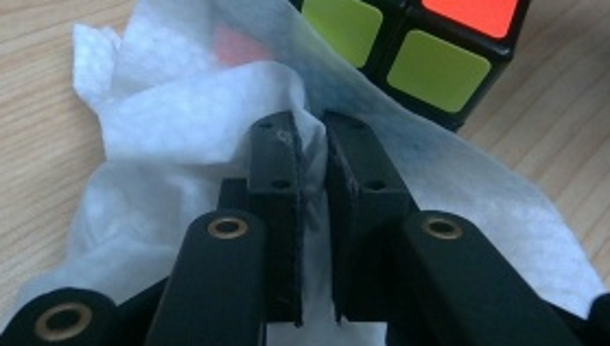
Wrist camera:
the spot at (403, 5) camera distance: 79 mm
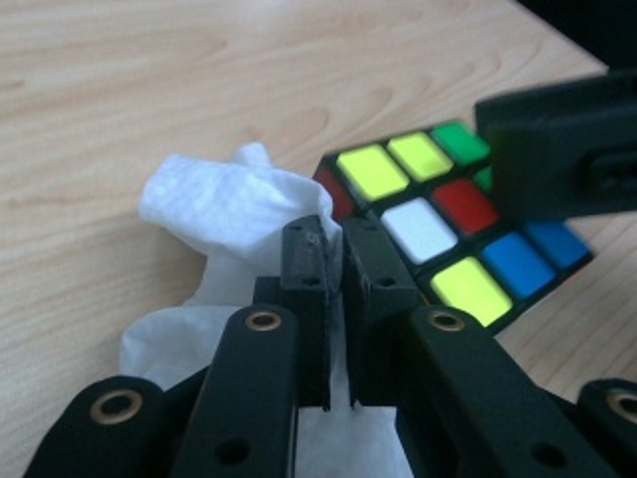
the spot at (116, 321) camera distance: 123 mm
